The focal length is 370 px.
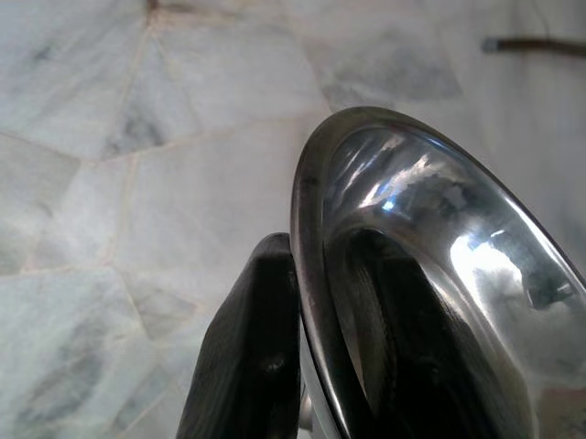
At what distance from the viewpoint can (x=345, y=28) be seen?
781 mm

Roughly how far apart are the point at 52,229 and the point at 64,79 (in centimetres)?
27.8

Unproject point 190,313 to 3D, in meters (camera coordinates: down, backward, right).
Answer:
(0.167, -0.673, -0.193)

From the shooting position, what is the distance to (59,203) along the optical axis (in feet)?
2.190

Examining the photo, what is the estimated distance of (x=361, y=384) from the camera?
0.072 m

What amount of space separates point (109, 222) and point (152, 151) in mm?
151

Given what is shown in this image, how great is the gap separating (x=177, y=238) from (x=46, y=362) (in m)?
0.312

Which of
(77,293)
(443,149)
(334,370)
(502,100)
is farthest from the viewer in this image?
(502,100)

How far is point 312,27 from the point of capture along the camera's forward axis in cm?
77.6

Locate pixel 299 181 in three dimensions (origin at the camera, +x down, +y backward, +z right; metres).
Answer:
(-0.010, -0.096, 0.001)

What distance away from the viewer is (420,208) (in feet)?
0.577

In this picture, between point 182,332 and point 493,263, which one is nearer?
point 493,263

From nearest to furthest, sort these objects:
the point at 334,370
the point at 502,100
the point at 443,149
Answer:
the point at 334,370, the point at 443,149, the point at 502,100

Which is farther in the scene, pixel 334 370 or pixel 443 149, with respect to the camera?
pixel 443 149

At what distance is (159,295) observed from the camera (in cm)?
67.1

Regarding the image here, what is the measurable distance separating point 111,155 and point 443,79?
26.99 inches

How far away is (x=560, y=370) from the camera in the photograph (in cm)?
16.9

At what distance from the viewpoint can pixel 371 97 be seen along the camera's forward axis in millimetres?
773

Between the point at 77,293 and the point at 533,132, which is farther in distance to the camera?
the point at 533,132

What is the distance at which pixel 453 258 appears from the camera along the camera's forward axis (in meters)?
0.188

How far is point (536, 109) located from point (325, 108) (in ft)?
1.503

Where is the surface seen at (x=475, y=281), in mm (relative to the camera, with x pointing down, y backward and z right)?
(30, -188, 90)

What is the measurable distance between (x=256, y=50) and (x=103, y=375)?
67.9 cm
